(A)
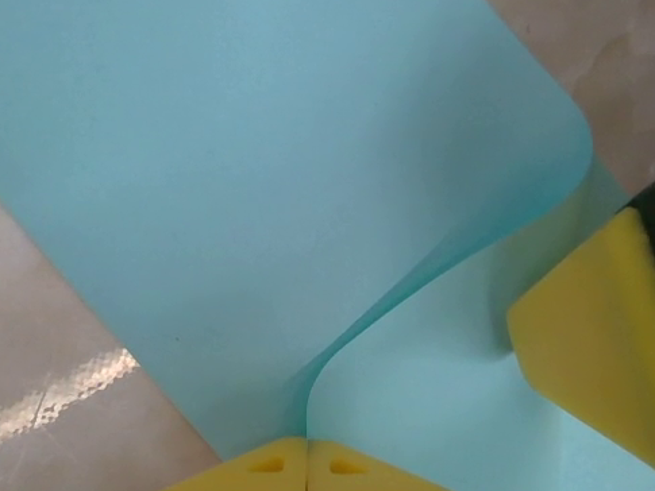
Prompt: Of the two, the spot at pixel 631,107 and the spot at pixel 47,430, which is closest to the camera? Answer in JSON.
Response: {"value": "spot at pixel 47,430"}

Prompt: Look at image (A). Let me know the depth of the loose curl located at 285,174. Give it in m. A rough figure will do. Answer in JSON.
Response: {"value_m": 0.10}

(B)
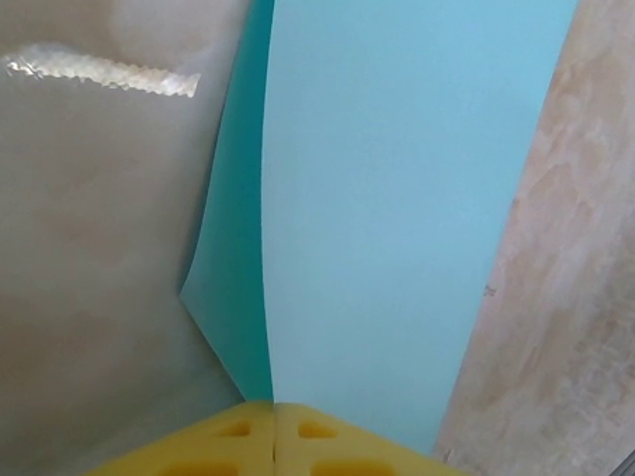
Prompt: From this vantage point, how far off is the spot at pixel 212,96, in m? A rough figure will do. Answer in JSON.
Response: {"value_m": 0.09}

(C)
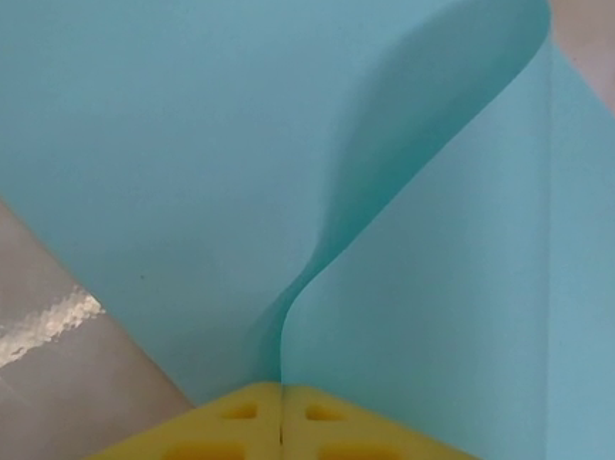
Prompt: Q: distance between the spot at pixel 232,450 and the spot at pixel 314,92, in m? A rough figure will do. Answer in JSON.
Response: {"value_m": 0.06}

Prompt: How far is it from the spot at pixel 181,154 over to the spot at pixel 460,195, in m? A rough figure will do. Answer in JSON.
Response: {"value_m": 0.05}

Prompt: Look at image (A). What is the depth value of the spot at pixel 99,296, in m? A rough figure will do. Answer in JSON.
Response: {"value_m": 0.09}

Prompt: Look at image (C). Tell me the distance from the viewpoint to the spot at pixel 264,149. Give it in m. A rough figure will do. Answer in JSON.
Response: {"value_m": 0.10}

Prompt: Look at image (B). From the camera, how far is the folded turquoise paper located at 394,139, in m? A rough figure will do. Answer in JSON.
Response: {"value_m": 0.12}

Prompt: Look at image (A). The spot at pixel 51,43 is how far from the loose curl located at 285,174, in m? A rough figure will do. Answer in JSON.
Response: {"value_m": 0.05}

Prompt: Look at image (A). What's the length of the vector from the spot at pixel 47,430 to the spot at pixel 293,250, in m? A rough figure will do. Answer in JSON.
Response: {"value_m": 0.05}

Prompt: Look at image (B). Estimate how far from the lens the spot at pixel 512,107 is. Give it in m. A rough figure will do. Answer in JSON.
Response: {"value_m": 0.16}

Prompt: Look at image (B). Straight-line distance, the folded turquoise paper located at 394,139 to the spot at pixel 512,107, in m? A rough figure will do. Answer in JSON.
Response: {"value_m": 0.05}

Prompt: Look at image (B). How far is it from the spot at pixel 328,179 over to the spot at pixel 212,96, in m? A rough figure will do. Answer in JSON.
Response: {"value_m": 0.03}

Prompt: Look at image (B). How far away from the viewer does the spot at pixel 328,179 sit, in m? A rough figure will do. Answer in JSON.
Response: {"value_m": 0.11}

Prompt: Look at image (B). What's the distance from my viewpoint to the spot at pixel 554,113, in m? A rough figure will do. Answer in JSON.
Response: {"value_m": 0.18}

